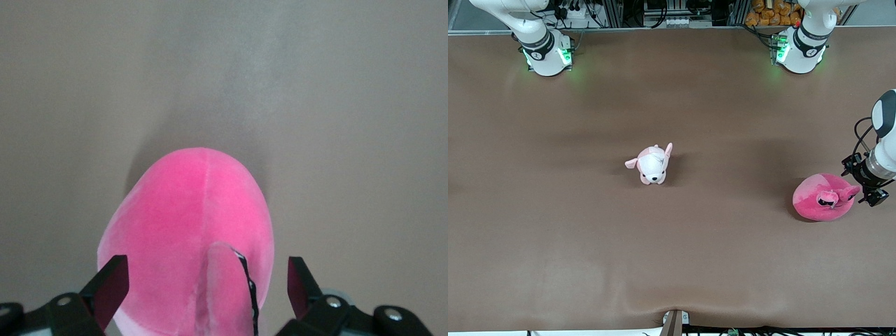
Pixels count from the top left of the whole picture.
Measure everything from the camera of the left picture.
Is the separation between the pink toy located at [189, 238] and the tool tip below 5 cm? Yes
